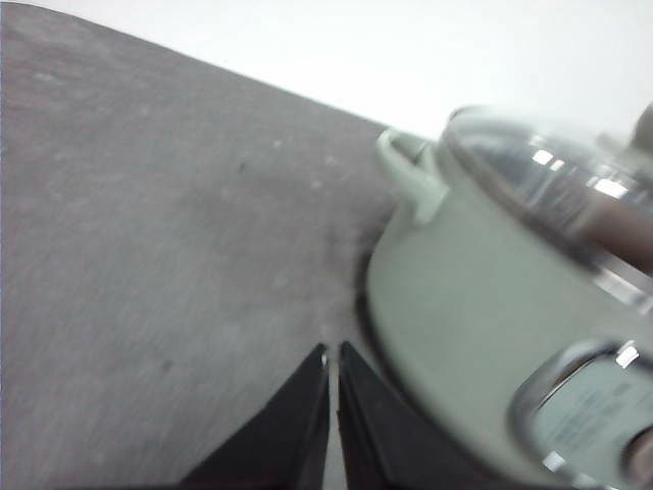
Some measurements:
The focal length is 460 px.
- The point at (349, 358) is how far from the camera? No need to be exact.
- Somewhere near 12cm.
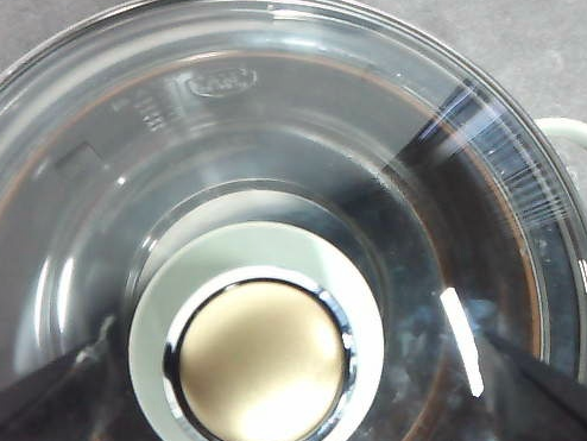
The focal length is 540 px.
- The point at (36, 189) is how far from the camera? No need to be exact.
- Somewhere near 20cm.
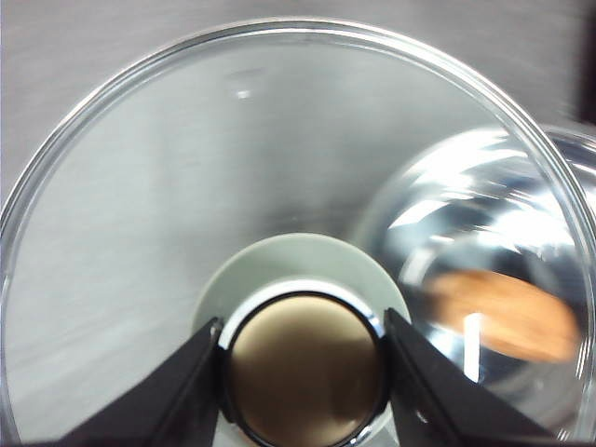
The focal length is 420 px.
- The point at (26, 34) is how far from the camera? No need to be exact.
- Somewhere near 44cm.
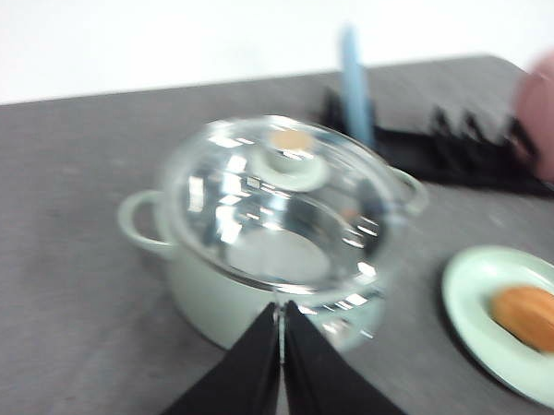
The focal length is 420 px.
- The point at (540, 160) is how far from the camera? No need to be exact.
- Somewhere near 64cm.
